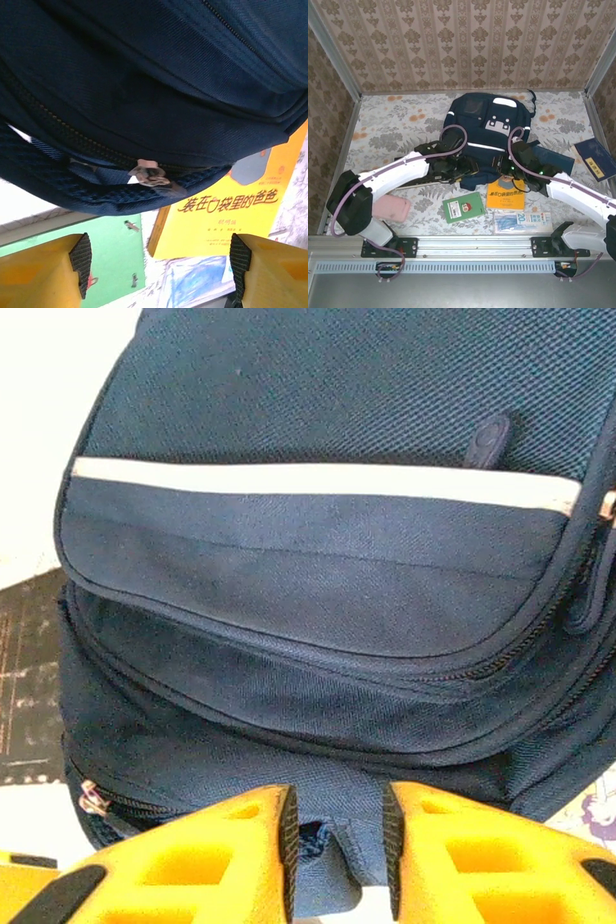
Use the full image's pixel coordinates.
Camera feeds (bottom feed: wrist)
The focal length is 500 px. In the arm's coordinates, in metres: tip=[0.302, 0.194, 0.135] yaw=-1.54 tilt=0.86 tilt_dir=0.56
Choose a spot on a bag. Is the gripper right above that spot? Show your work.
Bag: at (344, 501)
Going straight down, the gripper lands at: (448, 787)
Offset right in the picture ≈ -0.019 m
Offset up in the picture ≈ 0.088 m
Picture right, in the arm's axes = (cos(yaw), sin(yaw)) = (cos(-1.54), sin(-1.54)) = (0.031, -1.000)
Picture up, in the arm's axes = (-sin(yaw), cos(yaw)) = (1.000, 0.031)
Move = offset right × picture right + offset up × picture up = -0.019 × (0.031, -1.000) + 0.088 × (1.000, 0.031) = (0.087, 0.022) m
Target = tip + move = (0.302, 0.194) + (0.087, 0.022) = (0.389, 0.216) m
Distance to move = √(0.087² + 0.022²) = 0.090 m
Lined up (within 0.02 m)? 0.090 ≥ 0.02, so no
